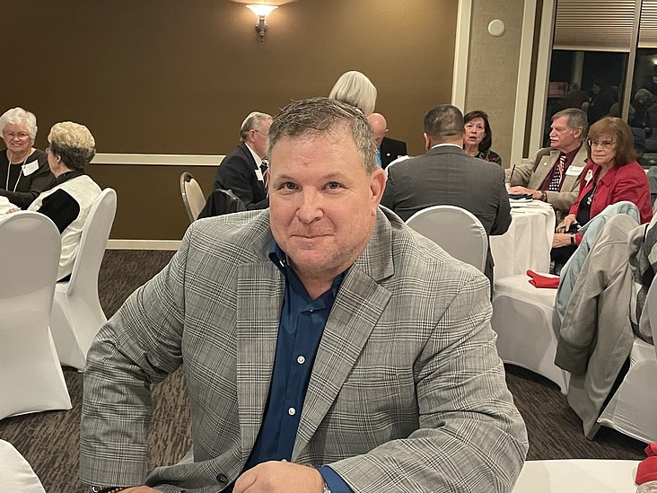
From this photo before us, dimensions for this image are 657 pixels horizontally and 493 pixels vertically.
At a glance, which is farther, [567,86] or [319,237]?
[567,86]

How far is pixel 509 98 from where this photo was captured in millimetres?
8145

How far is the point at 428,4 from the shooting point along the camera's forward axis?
26.2 feet

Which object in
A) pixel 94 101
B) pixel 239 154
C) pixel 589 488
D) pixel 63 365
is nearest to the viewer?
pixel 589 488

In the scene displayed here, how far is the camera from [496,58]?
8.07m

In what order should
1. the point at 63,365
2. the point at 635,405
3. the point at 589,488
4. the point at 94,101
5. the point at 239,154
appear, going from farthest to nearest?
the point at 94,101, the point at 239,154, the point at 63,365, the point at 635,405, the point at 589,488

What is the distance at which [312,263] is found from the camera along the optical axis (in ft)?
4.97

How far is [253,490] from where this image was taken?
3.88 feet

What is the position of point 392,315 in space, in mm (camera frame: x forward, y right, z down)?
(1459, 112, 123)

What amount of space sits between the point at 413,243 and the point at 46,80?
276 inches

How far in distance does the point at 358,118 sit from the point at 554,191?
17.0 feet

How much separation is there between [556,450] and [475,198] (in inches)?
51.0

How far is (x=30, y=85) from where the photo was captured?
777cm

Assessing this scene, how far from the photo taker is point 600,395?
3.56 m

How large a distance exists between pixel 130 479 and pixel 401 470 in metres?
0.58

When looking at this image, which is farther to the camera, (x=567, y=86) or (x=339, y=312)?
(x=567, y=86)

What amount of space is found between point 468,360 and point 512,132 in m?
7.11

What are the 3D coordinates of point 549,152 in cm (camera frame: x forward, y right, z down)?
(682, 176, -75)

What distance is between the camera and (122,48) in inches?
308

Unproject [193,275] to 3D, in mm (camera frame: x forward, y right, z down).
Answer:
(1607, -268, 57)

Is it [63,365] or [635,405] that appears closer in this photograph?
[635,405]

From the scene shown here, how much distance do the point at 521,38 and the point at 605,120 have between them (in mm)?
3077

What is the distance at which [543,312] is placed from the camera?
14.0 feet
